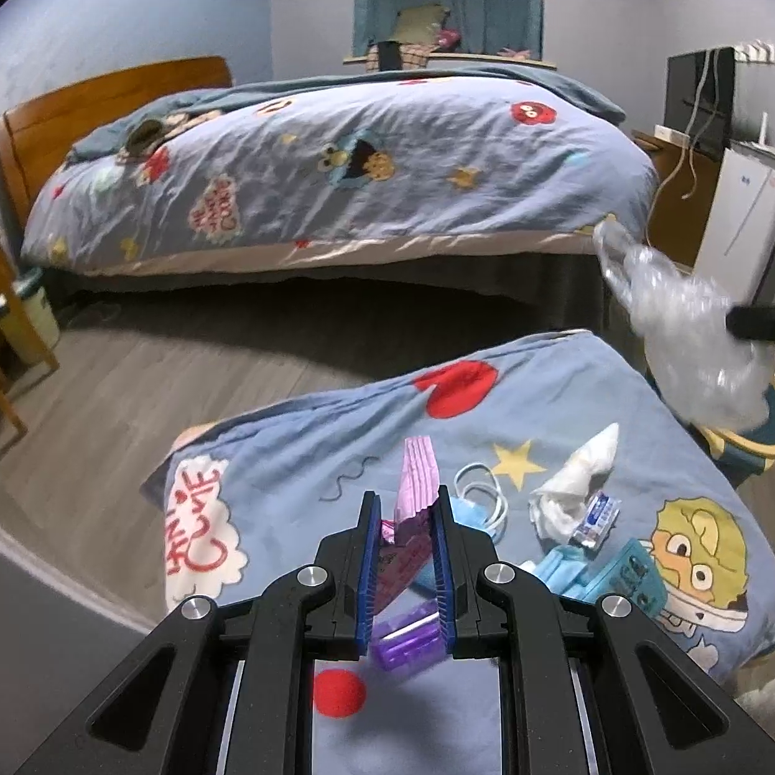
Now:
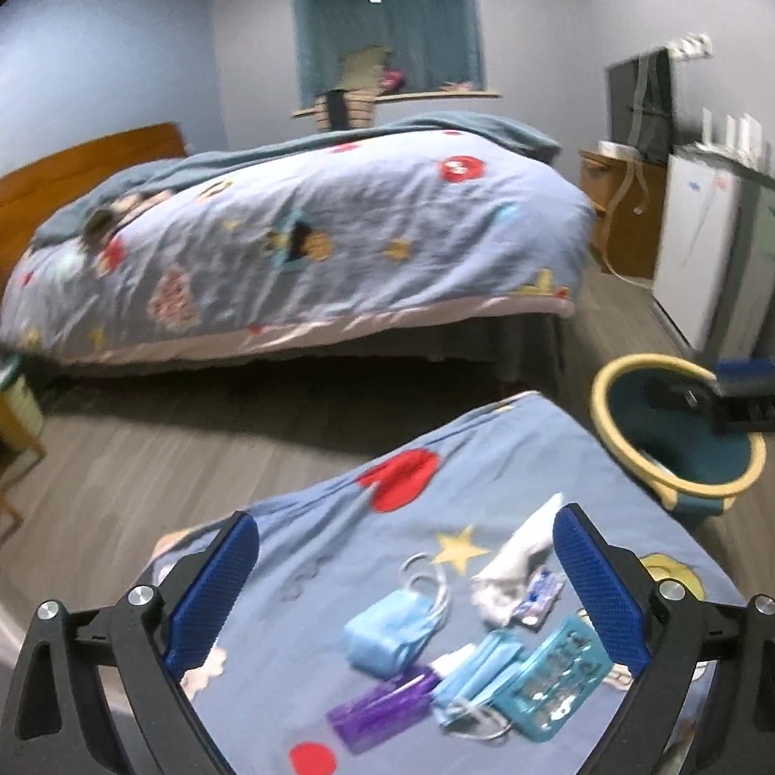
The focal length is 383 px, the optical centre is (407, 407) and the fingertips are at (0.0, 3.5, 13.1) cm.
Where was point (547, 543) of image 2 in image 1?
[607, 467]
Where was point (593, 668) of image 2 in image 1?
[648, 602]
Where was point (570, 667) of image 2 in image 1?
[630, 596]
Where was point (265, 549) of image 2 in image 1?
[306, 443]
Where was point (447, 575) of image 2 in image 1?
[503, 488]
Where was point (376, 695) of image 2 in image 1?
[421, 614]
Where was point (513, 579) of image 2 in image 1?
[577, 495]
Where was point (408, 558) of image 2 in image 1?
[463, 467]
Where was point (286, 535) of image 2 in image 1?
[330, 430]
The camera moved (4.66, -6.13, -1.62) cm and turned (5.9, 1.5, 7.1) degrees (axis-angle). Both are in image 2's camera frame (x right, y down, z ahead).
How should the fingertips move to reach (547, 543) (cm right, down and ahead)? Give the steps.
Match in image 1: (607, 467)
Lens distortion: too large to triangulate
Depth ≈ 32.2 cm
Right of the camera ≈ 12.9 cm
Down from the camera ≈ 12.6 cm
From the fingertips = (right, down, depth) − fingertips = (12.9, 12.6, 32.2) − (0.0, 3.5, 13.1) = (12.9, 9.1, 19.1) cm
Would the fingertips close on that exact spot? no
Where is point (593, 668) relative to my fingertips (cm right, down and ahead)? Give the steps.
Match in image 1: (648, 602)
Lens distortion: too large to triangulate
Depth ≈ 22.3 cm
Right of the camera ≈ 14.6 cm
Down from the camera ≈ 20.5 cm
From the fingertips = (right, down, depth) − fingertips = (14.6, 20.5, 22.3) − (0.0, 3.5, 13.1) = (14.6, 17.0, 9.2) cm
Would the fingertips close on that exact spot? no
